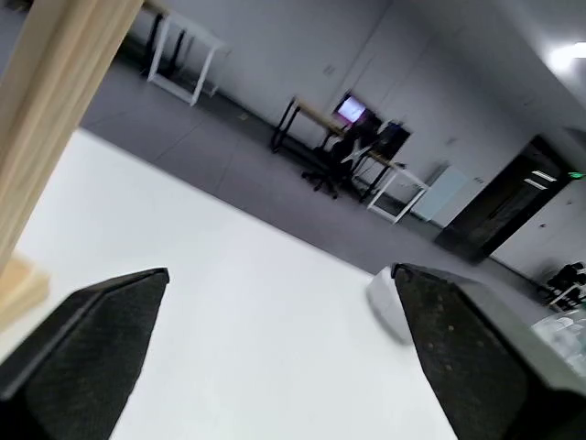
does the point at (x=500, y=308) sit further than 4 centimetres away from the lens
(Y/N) Y
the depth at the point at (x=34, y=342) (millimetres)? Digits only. 53
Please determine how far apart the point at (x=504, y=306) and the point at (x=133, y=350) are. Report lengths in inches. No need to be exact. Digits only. 4
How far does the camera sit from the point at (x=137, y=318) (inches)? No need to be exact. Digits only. 3
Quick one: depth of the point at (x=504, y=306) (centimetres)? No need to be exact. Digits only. 6
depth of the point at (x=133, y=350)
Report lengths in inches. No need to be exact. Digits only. 3
